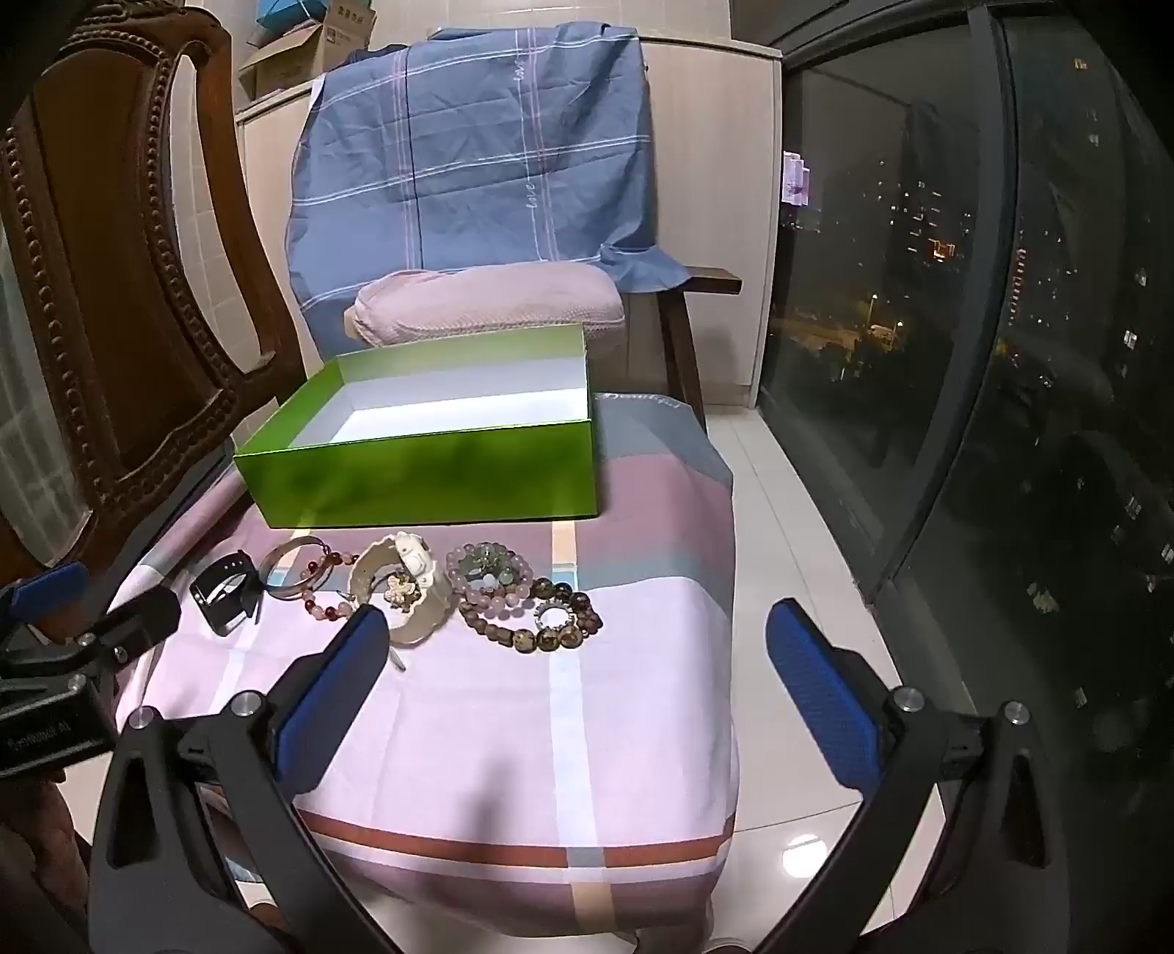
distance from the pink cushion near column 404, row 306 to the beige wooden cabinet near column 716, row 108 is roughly 0.954 m
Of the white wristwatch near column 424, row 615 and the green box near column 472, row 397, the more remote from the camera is the green box.
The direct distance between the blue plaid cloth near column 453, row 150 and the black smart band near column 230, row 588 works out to 1.079 m.
